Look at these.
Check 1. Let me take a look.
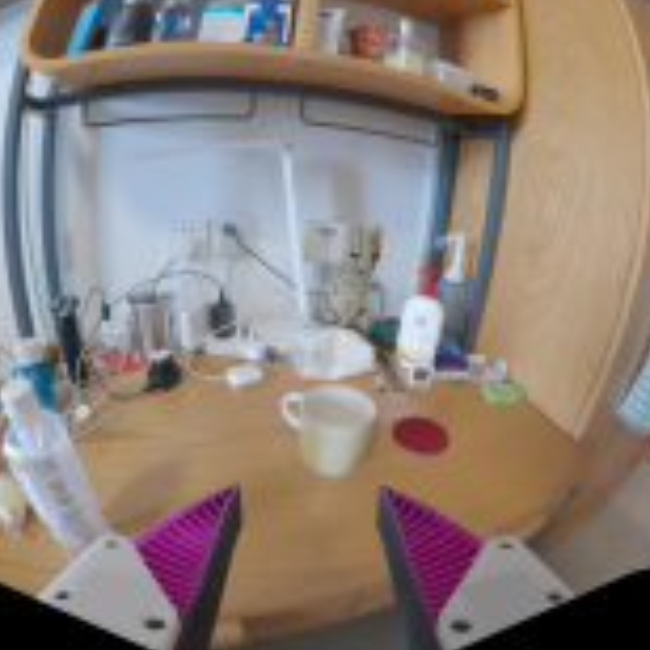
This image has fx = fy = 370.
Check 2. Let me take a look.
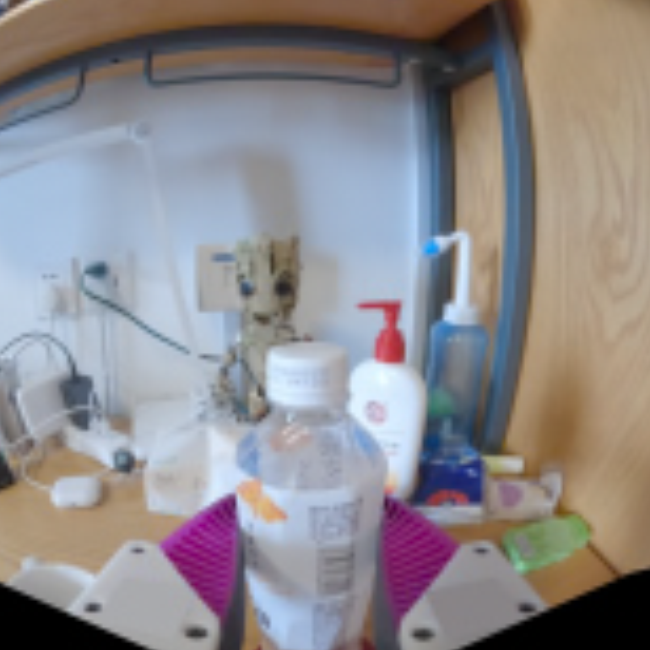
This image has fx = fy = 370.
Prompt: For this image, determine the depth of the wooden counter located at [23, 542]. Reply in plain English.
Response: In camera coordinates, the wooden counter located at [23, 542] has a depth of 21.1 cm.

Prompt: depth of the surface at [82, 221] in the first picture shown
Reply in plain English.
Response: The camera sees the surface at [82, 221] in the first picture shown at a depth of 58.6 cm.

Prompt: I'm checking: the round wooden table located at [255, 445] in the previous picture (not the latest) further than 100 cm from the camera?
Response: Nope

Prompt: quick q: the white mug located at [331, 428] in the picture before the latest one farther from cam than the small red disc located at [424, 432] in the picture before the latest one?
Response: Nope

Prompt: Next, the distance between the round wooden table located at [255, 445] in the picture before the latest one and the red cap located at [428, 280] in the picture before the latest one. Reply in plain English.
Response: The distance of the round wooden table located at [255, 445] in the picture before the latest one from the red cap located at [428, 280] in the picture before the latest one is about 40.3 cm.

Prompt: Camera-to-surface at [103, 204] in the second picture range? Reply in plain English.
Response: The image puts the surface at [103, 204] in the second picture at a depth of 41.9 cm.

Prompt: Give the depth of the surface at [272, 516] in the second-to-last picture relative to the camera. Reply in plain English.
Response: From where the picture was taken, the surface at [272, 516] in the second-to-last picture is about 36.7 cm away.

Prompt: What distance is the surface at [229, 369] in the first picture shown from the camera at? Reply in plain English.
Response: Along the camera's viewing axis, the surface at [229, 369] in the first picture shown is 63.5 cm out.

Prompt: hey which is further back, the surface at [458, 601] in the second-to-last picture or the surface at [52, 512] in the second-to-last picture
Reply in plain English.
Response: Ranking the surface at [458, 601] in the second-to-last picture and the surface at [52, 512] in the second-to-last picture by depth, the farther comes out as the surface at [52, 512] in the second-to-last picture.

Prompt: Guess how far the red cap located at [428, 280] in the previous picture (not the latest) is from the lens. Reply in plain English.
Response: The red cap located at [428, 280] in the previous picture (not the latest) lies at roughly 63.8 cm from the camera.

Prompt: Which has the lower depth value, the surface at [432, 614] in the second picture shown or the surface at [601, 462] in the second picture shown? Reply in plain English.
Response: Comparing the surface at [432, 614] in the second picture shown with the surface at [601, 462] in the second picture shown, the nearer to the camera is the surface at [432, 614] in the second picture shown.

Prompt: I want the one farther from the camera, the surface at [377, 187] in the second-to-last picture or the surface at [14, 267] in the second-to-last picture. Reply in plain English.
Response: Of the surface at [377, 187] in the second-to-last picture and the surface at [14, 267] in the second-to-last picture, the more distant from the viewpoint is the surface at [377, 187] in the second-to-last picture.

